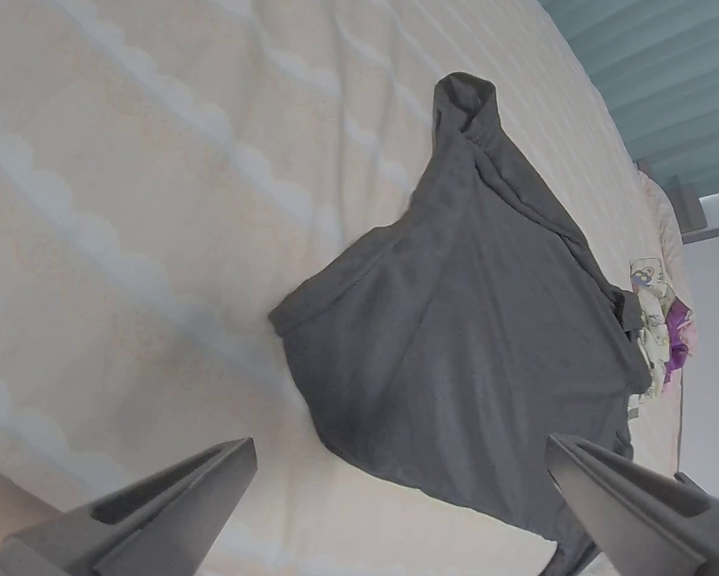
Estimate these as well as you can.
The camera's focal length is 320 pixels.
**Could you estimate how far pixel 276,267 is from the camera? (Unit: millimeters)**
152 millimeters.

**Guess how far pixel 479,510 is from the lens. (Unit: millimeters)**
185 millimeters.

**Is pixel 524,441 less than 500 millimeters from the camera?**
Yes.

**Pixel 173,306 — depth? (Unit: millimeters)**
125 millimeters.

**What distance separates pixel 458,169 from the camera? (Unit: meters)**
0.229 meters.

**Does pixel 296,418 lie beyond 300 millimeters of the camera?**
No.

